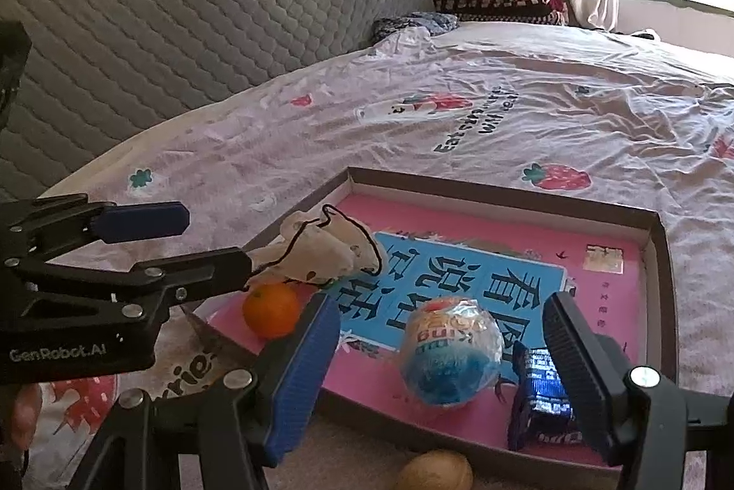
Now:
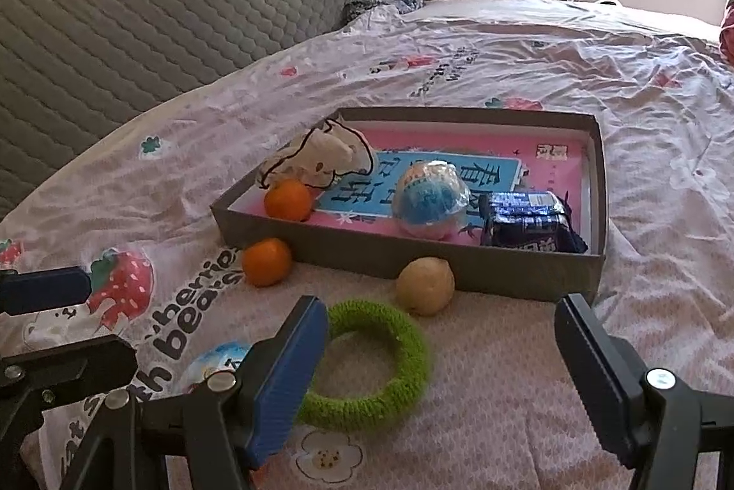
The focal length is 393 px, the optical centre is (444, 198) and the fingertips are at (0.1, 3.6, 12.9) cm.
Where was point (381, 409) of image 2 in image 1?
out of view
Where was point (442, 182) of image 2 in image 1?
[469, 347]
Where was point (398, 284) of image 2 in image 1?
[400, 480]
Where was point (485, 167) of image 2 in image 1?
[522, 277]
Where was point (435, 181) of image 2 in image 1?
[459, 347]
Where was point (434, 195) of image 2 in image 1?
[457, 368]
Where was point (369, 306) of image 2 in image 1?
out of view
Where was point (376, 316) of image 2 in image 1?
out of view
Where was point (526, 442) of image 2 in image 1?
out of view
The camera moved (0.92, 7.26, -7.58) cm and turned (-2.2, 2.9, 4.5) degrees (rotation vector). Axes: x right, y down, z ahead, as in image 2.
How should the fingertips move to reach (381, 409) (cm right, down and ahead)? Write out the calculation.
In image 1: out of view, so can't triangulate
Depth ≈ 14.8 cm
Right of the camera ≈ -2.7 cm
Down from the camera ≈ 9.0 cm
From the fingertips = (right, down, depth) − fingertips = (-2.7, 9.0, 14.8) − (0.1, 3.6, 12.9) = (-2.8, 5.4, 1.9) cm
Is that point where the fingertips would close? no
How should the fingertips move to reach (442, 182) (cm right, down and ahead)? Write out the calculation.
In image 1: (469, 347)
Lens distortion: small
With the camera's turn undone = (469, 347) rotated by (2.2, -2.9, -4.5) degrees = (460, 328)
Parallax in y = 328 − 182 = 146 px
Pixels from centre = 328 − 198 = 130 px
Depth = (focal length × move down − pixels from centre × move ahead) ÷ parallax = (393 × 7.26 − 130 × (-7.58)) ÷ 146 = (2853.18 − (-985.4)) ÷ 146 = 3838.58 ÷ 146 = 26.3 cm
Right of the camera = (x − centre x) × depth ÷ focal length = (442 − 444) × 26.3 ÷ 393 = -0.1 cm
Down from the camera = (y − centre y) × depth ÷ focal length = (182 − 198) × 26.3 ÷ 393 = -1.1 cm
From the fingertips = (right, down, depth) − fingertips = (-0.1, -1.1, 26.3) − (0.1, 3.6, 12.9) = (-0.2, -4.7, 13.4) cm
Is that point where the fingertips would close? no
